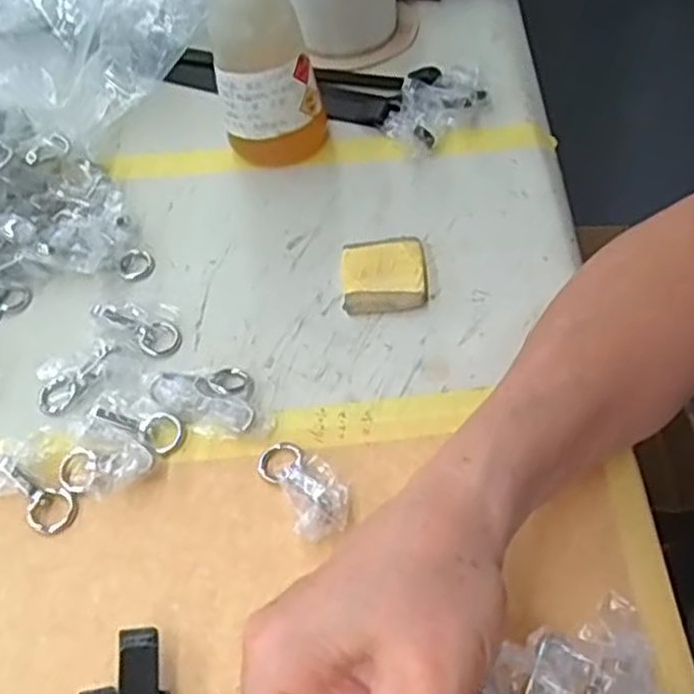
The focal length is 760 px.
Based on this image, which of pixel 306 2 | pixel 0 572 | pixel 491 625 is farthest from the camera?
pixel 306 2

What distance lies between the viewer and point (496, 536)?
0.247m

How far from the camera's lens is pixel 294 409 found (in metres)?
0.389

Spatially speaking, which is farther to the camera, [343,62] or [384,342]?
[343,62]

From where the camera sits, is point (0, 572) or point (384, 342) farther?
point (384, 342)

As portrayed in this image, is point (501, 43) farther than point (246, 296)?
Yes

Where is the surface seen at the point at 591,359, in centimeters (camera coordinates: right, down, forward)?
(10.3, 0.5, 31.4)

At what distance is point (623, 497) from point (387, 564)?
0.154 metres

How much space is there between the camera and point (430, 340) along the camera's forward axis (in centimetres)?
40.4

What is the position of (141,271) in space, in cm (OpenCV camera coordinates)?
(-12.4, -4.5, 46.1)

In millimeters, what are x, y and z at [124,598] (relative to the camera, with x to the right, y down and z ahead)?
(-100, 113, 340)

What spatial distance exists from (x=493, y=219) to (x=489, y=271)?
0.045m

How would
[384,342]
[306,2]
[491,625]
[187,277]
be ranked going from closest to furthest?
1. [491,625]
2. [384,342]
3. [187,277]
4. [306,2]

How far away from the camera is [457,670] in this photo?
21.4cm

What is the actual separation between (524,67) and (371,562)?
43.1 centimetres

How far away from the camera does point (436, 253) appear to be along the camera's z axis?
1.448 feet

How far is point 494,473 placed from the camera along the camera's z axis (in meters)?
0.262

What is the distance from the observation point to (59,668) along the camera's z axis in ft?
1.064

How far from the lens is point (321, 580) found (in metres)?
0.240

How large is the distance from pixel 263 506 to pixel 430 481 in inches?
4.90

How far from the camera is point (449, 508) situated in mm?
248

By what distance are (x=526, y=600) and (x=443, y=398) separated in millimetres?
107

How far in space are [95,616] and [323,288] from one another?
0.208 m
